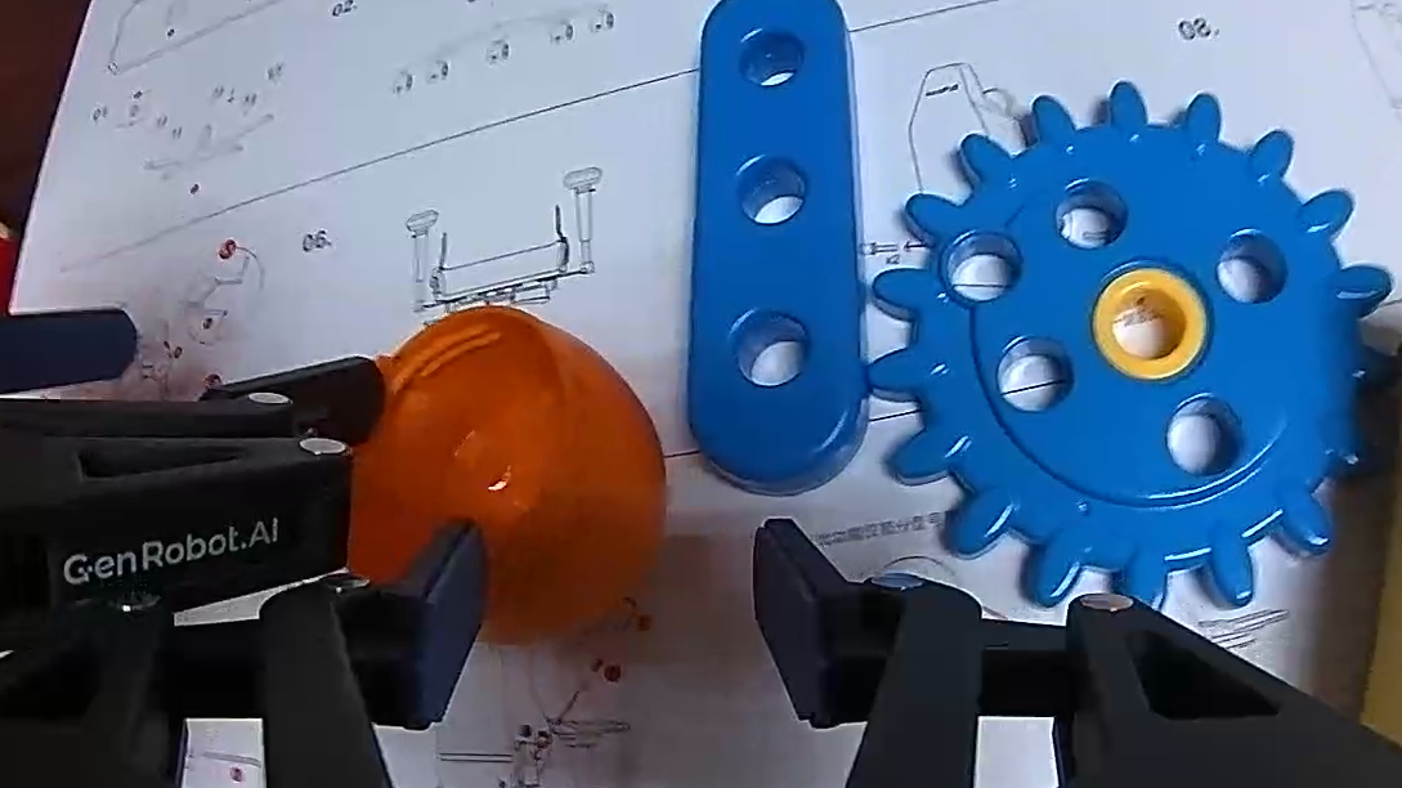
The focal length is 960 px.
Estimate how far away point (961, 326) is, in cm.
20.3
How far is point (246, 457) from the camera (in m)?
0.128
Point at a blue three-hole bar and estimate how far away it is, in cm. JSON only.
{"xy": [770, 237], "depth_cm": 21.8}
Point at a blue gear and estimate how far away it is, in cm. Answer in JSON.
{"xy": [1143, 331], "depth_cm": 18.9}
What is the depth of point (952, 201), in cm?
22.5
